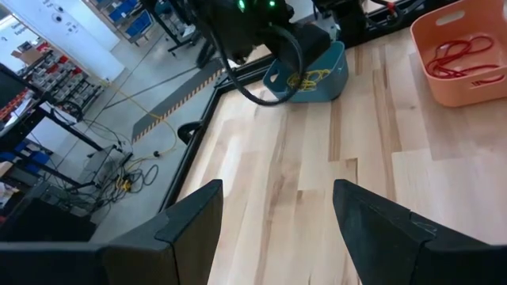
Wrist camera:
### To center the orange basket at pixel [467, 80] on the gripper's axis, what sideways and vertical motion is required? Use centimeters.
It's 22.9 centimeters to the right and 2.6 centimeters up in the gripper's frame.

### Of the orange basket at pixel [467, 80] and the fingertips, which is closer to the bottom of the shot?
The fingertips are nearer the bottom of the shot than the orange basket at pixel [467, 80].

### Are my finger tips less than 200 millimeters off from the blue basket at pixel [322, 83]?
no

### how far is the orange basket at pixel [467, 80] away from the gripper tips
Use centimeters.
Something like 30.4 centimeters.

